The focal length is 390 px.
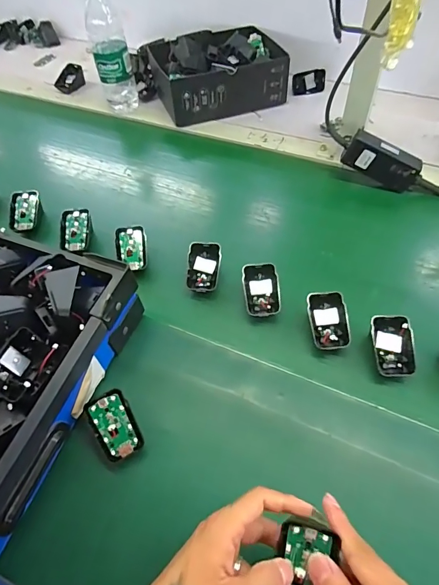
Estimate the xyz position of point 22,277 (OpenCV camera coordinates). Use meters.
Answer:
(-0.226, -0.017, 0.445)

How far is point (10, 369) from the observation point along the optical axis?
0.39m

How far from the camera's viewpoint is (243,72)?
0.73 m

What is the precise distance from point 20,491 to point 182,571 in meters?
0.19

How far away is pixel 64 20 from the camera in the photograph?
1.06m

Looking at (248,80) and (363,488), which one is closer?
(363,488)

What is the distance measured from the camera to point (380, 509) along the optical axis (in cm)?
38.2

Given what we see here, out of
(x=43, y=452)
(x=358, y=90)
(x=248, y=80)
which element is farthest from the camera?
(x=248, y=80)

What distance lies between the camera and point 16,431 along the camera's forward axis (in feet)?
1.18

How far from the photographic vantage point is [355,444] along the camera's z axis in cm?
40.5

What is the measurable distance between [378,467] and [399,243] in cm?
40.9

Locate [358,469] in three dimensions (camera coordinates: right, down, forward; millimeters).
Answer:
(142, 181, 397)

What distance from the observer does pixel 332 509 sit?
295 millimetres

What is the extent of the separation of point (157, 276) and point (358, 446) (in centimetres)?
33.8

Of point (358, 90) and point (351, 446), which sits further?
point (358, 90)

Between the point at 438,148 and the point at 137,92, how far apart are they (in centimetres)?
60.2

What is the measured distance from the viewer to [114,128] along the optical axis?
0.82 m

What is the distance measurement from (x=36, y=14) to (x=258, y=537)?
4.418 feet

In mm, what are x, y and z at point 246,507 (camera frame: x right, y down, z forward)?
(20, 160, 289)

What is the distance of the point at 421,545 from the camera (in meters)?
0.36

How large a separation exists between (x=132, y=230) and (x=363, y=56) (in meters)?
0.41

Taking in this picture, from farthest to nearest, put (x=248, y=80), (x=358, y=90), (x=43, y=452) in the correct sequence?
1. (x=248, y=80)
2. (x=358, y=90)
3. (x=43, y=452)

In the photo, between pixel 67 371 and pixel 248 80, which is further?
pixel 248 80
